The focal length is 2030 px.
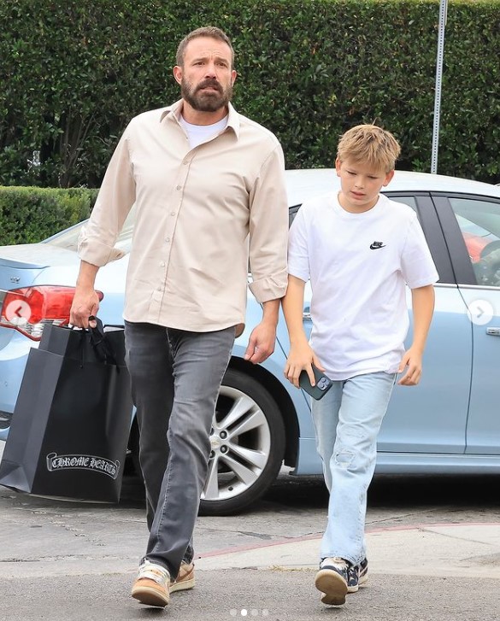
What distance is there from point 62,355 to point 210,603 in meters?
1.04

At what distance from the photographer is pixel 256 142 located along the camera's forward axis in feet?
21.6

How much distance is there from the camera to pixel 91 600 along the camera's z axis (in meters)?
6.57

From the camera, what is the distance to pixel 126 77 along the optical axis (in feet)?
66.5

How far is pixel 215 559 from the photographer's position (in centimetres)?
760

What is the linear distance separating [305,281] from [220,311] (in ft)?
1.28

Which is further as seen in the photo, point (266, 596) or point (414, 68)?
point (414, 68)

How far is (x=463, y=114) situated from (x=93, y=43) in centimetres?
391

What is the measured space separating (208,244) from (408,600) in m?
1.34

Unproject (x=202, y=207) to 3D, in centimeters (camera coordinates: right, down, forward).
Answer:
(-15, -32, 643)

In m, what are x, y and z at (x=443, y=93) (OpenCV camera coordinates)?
(1.99, -2.24, 20.97)

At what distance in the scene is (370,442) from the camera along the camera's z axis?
21.4 feet

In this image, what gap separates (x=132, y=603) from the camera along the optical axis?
6.50 meters

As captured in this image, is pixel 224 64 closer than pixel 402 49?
Yes

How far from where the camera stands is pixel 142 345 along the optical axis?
6549 millimetres

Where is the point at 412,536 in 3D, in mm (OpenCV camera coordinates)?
(665, 924, 8331)

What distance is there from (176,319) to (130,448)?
10.4 ft

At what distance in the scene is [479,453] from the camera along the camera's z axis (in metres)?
9.48

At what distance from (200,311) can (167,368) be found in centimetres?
29

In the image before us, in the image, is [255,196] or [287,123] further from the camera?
[287,123]

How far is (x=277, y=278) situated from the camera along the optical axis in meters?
6.56
